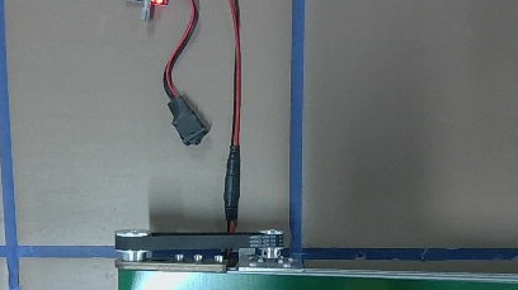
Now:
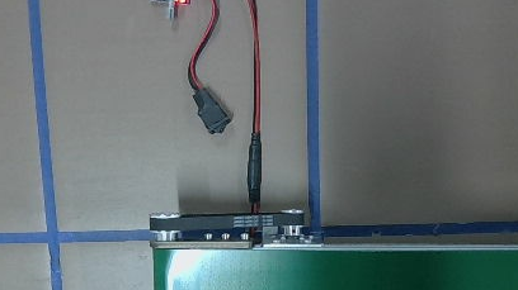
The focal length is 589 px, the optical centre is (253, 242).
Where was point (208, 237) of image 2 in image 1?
[179, 258]
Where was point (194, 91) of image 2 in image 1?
[170, 99]
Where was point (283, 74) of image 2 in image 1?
[266, 83]
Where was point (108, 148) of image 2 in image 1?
[74, 157]
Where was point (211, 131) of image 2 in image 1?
[186, 142]
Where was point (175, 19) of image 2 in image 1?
[151, 21]
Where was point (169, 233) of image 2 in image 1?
[136, 253]
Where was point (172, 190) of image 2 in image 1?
[142, 204]
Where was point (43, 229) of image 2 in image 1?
[2, 242]
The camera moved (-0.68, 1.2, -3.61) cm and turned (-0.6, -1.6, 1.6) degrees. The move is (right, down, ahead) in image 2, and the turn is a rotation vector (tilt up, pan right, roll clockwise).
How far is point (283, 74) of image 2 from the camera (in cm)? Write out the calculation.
Match in image 1: (266, 83)
Lens distortion: small
Without the rotation = (266, 83) rotated by (0.6, 1.6, -1.6) degrees = (278, 76)
Parallax in x = 278 − 283 = -5 px, too small to triangulate
Estimated depth ≈ 50.7 cm
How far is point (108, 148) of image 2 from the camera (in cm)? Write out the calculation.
Match in image 1: (74, 157)
Lens distortion: small
Without the rotation = (74, 157) rotated by (0.6, 1.6, -1.6) degrees = (89, 156)
Parallax in x = 89 − 108 = -19 px
Pixels from centre = 89 − 253 = -164 px
Depth = (focal length × move right − pixels from centre × move ahead) ÷ parallax = (589 × (-0.68) − (-164) × (-3.61)) ÷ (-19) = (-400.52 − 592.04) ÷ (-19) = -992.56 ÷ (-19) = 52.2 cm
